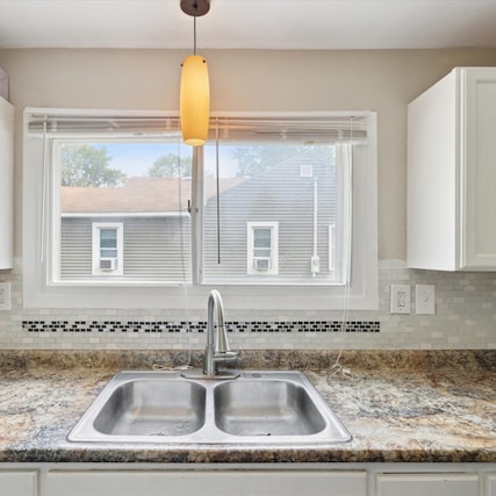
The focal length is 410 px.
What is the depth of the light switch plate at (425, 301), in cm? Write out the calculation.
Edges: (425, 284), (425, 314)
True size ≈ 12.8 cm
Size in pixels = 314 - 284 = 30 px
Depth = focal length · true size / size in pixels = 410 · 12.8 / 30 = 174.9 cm
